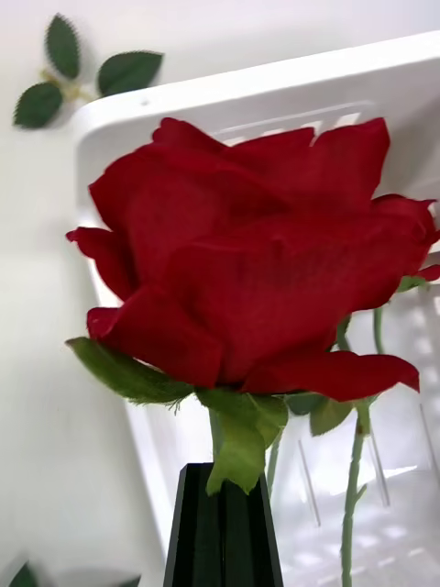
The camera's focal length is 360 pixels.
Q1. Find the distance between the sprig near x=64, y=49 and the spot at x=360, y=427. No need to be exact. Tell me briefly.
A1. About 15 inches.

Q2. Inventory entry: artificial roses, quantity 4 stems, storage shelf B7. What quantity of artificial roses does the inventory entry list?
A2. The entry lists 4 stems.

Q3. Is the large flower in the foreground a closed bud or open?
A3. Open, with petals spread

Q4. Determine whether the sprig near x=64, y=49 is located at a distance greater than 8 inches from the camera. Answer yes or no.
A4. yes

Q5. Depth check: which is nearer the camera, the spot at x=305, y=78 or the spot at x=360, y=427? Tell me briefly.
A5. The spot at x=305, y=78 is nearer.

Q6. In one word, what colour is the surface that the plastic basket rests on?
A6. White

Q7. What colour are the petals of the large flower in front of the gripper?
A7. Deep red

